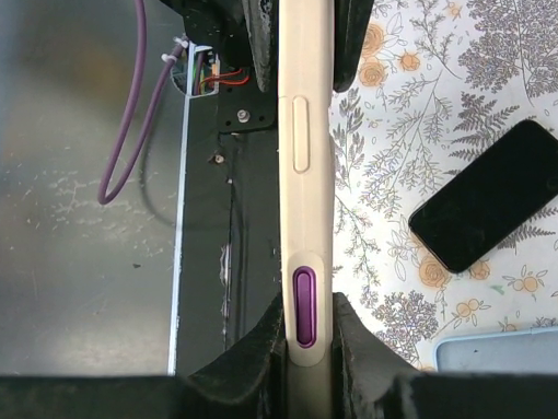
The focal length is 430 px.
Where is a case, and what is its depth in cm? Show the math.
Location: (304, 113)
Endpoints: (280, 243), (332, 243)
Span in the image = 332 - 280 = 52 px
Real span: about 1.2 cm
Distance from the camera = focal length * real span / span in the image = 430 * 1.2 / 52 = 9.9 cm
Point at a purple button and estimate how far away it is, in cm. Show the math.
Location: (306, 304)
Endpoints: (304, 266), (306, 347)
Span in the image = sqrt((306 - 304)^2 + (347 - 266)^2) = 81 px
Real span: about 1.9 cm
Distance from the camera = focal length * real span / span in the image = 430 * 1.9 / 81 = 10.1 cm
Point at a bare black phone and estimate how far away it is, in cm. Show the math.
Location: (496, 196)
Endpoints: (469, 164), (520, 225)
Span in the image = sqrt((520 - 469)^2 + (225 - 164)^2) = 80 px
Real span: about 7.1 cm
Distance from the camera = focal length * real span / span in the image = 430 * 7.1 / 80 = 38.2 cm
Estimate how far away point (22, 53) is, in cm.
60.2
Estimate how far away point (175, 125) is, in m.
0.504
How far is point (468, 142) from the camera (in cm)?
40.5
